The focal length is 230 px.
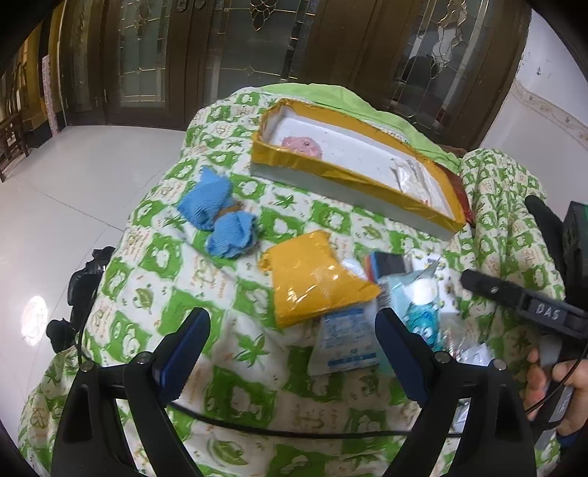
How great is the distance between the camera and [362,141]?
35.7 centimetres

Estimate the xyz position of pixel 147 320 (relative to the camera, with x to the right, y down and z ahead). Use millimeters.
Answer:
(-105, 53, 132)

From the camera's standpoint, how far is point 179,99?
0.992m

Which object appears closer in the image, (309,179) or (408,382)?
(408,382)

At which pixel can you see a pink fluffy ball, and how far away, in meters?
[302, 146], 0.250 meters

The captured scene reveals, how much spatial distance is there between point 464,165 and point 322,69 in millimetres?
790

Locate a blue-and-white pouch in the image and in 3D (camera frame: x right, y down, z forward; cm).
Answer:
(423, 305), at (9.6, 4.3, 14.4)

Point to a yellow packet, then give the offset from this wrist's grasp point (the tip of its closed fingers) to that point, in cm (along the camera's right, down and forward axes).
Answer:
(312, 281), offset (1.2, -1.4, 0.9)

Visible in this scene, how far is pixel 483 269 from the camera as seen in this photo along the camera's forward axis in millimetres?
230

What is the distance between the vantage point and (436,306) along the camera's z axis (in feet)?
0.483

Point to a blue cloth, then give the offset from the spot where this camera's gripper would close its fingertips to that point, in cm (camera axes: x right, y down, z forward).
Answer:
[219,213], offset (-5.8, -6.1, 3.8)

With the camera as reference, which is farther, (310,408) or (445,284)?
(445,284)

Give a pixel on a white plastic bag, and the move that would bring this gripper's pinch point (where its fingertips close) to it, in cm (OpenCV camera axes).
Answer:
[413,176], offset (18.1, -14.0, 16.1)

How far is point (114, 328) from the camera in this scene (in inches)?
4.94

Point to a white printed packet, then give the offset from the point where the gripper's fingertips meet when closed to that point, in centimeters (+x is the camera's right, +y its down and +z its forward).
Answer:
(347, 341), offset (3.7, 3.0, 1.1)

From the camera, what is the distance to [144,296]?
0.143 m

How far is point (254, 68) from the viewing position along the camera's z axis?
0.845 metres

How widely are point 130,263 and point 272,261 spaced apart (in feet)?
0.420

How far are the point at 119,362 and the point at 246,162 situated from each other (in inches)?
9.52

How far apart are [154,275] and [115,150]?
1.348 m

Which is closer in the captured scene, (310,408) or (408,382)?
(408,382)

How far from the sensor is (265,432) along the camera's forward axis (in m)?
0.104

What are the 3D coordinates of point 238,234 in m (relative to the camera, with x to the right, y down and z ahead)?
(-0.040, -0.010, 0.164)
